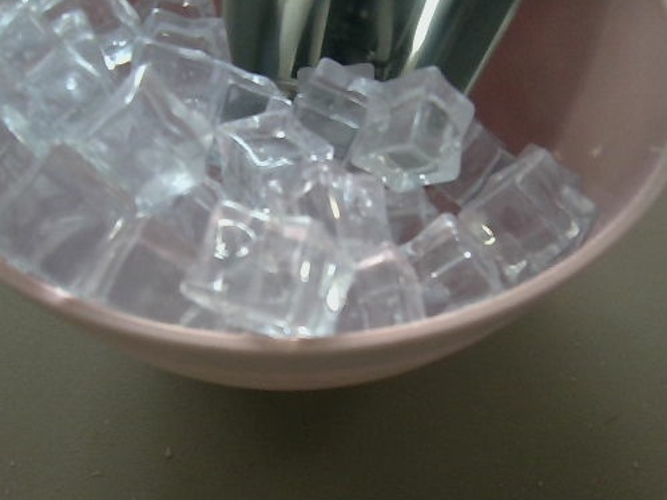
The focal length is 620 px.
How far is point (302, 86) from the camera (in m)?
0.171
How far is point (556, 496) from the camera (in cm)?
21.1
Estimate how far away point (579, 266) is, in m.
0.133
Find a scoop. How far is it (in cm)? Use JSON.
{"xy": [400, 16], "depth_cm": 17.1}
